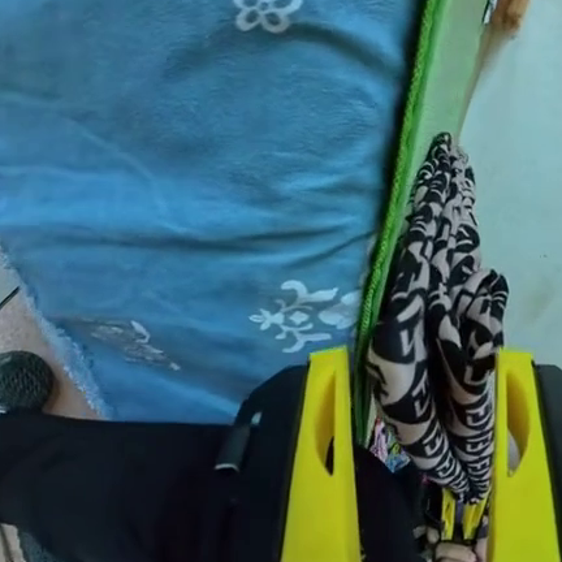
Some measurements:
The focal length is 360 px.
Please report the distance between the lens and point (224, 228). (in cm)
Roughly 22.4 centimeters.
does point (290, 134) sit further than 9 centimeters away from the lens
Yes.
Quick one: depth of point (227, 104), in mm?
Roughly 185 millimeters.
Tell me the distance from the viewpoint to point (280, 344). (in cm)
Roughly 27.6 centimeters.
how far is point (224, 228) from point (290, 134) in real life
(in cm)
Roughly 6.7 centimeters.
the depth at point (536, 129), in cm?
Roughly 101.8 centimeters.
